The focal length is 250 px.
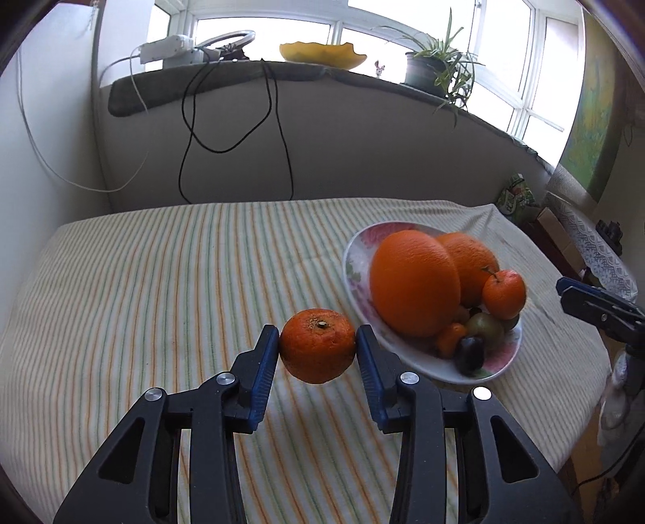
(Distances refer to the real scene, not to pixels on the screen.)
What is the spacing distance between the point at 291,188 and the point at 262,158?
0.10m

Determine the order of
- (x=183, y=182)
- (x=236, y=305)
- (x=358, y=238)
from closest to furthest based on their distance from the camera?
1. (x=236, y=305)
2. (x=358, y=238)
3. (x=183, y=182)

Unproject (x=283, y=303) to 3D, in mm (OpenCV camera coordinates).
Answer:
(-27, 28, 192)

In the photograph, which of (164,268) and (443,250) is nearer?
(443,250)

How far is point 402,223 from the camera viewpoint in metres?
0.25

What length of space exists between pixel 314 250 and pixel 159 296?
0.15 metres

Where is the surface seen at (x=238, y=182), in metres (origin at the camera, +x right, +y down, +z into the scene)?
(-0.161, -0.175, 0.467)

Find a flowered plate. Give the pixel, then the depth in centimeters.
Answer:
(500, 359), 14.0 centimeters

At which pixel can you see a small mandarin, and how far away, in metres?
(317, 346), 0.107 metres

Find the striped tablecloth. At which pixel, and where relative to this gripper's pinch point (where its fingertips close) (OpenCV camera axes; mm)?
[161,282], offset (-136, -22, 55)

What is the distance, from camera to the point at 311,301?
19.8 centimetres

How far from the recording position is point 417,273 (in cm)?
14.3

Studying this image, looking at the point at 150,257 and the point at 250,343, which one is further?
the point at 150,257

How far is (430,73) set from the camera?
38.5 centimetres

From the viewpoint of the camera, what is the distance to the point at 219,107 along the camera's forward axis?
348 mm

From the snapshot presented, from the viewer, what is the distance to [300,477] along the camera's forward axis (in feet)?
0.33

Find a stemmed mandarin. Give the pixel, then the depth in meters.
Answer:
[504,294], 0.139 meters

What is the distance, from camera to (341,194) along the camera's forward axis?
0.56 metres

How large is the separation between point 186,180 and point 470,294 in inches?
19.60

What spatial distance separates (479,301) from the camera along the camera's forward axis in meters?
0.17

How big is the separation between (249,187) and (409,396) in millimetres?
495
